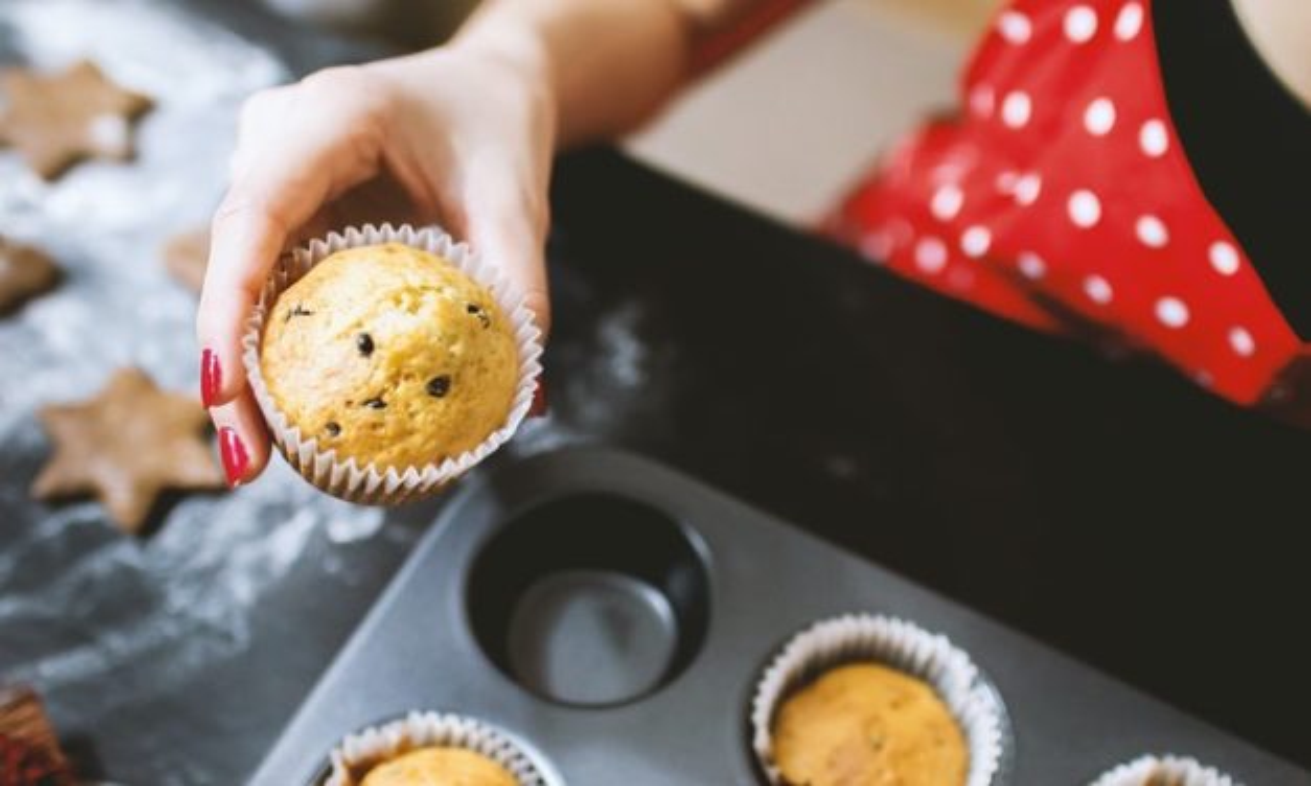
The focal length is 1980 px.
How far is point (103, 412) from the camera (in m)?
0.58
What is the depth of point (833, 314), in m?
0.61
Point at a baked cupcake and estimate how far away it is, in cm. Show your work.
Pixel: (389, 362)
Edges: (245, 364), (536, 358)
Apparent size = √((536 − 245)² + (364 − 358)²) = 291 px
True size ≈ 7.2 cm
Distance = focal length × true size / apparent size = 1980 × 7.2 / 291 = 49.0 cm
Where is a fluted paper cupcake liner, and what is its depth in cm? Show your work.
Pixel: (369, 473)
Edges: (314, 483), (469, 247)
Apparent size = √((469 − 314)² + (483 − 247)²) = 282 px
True size ≈ 7.1 cm
Distance = focal length × true size / apparent size = 1980 × 7.1 / 282 = 49.9 cm
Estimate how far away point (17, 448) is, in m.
0.57
